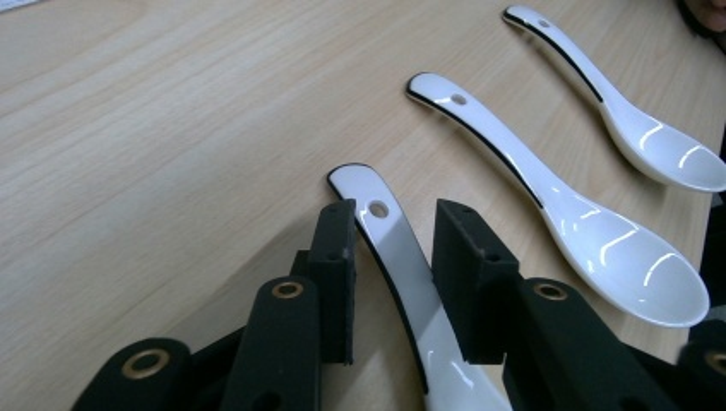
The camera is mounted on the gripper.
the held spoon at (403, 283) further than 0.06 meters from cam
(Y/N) Y.
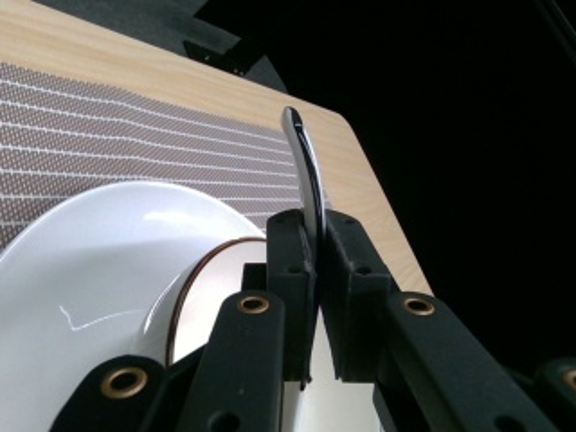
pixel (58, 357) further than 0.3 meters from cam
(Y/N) N.
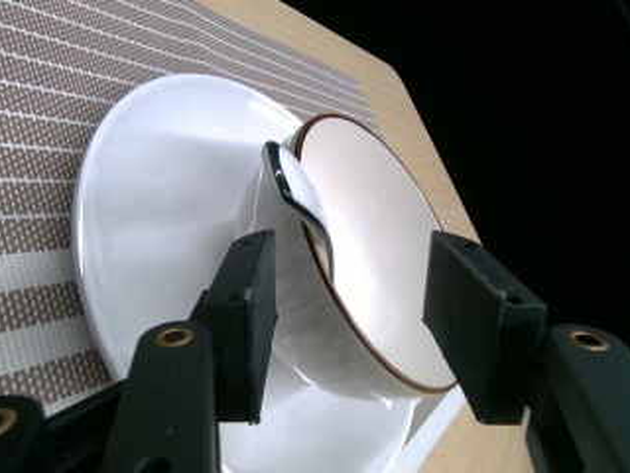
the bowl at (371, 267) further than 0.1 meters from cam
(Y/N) Y.
